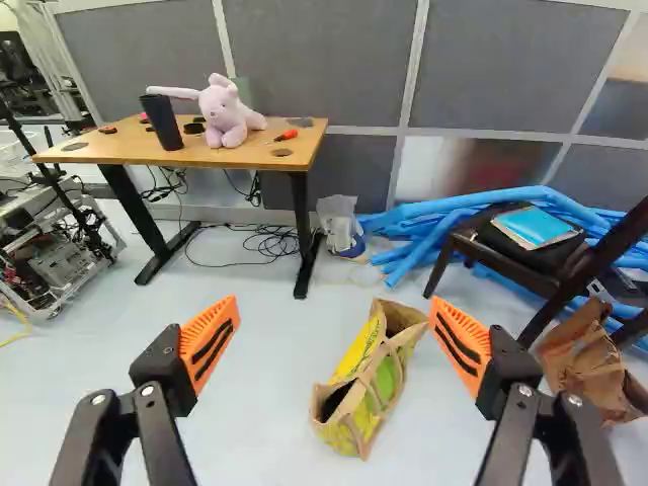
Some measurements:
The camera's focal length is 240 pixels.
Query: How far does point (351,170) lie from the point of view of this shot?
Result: 142.3 centimetres
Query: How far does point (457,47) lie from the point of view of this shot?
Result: 105.2 centimetres
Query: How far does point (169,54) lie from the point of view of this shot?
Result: 117.5 centimetres
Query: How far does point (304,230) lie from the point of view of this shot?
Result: 116.9 centimetres
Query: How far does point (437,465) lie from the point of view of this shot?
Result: 74.9 centimetres
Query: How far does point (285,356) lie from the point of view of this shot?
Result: 100.7 centimetres
